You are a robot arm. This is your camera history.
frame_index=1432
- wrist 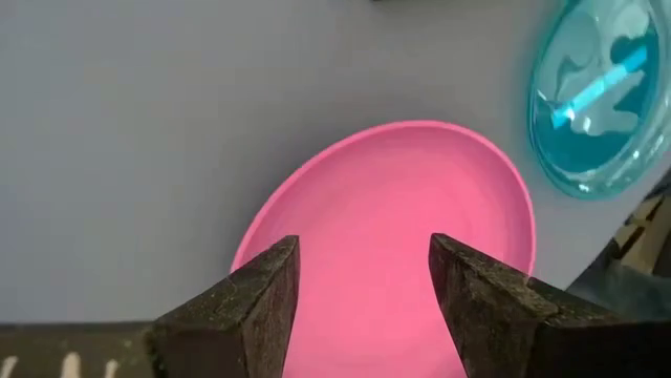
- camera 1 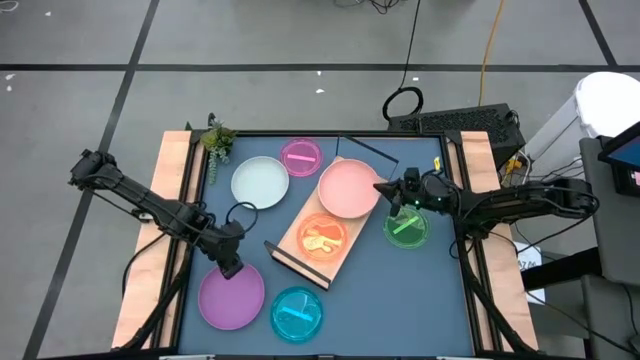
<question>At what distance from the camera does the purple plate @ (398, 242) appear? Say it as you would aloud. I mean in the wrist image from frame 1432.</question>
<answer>twenty-one centimetres</answer>
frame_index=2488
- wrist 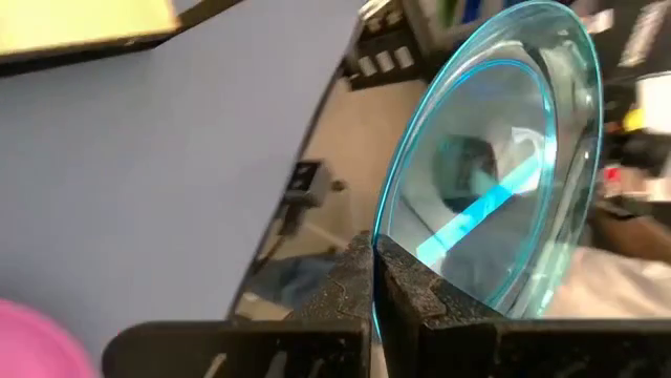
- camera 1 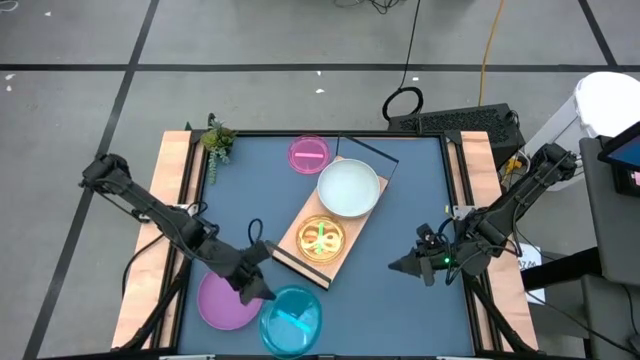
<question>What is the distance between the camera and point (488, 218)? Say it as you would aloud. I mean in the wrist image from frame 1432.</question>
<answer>twenty-two centimetres</answer>
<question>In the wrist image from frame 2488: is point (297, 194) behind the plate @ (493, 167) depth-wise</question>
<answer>yep</answer>
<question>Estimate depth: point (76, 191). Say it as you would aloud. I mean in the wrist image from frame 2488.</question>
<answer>twenty-two centimetres</answer>
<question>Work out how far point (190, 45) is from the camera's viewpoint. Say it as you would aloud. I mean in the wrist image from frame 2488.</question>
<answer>twenty-eight centimetres</answer>
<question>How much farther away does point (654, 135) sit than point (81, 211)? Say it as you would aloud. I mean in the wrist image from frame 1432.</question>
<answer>eleven centimetres</answer>
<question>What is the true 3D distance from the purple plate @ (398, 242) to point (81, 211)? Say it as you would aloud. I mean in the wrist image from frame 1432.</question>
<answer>sixteen centimetres</answer>
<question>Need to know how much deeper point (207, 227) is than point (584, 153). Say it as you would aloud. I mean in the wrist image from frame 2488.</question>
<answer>twelve centimetres</answer>
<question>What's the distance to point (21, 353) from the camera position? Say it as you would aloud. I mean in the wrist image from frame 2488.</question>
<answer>nineteen centimetres</answer>
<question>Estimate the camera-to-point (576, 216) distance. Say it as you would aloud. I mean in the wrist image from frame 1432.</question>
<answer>twenty-seven centimetres</answer>
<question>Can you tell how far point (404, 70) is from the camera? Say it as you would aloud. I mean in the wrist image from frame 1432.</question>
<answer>eighteen centimetres</answer>
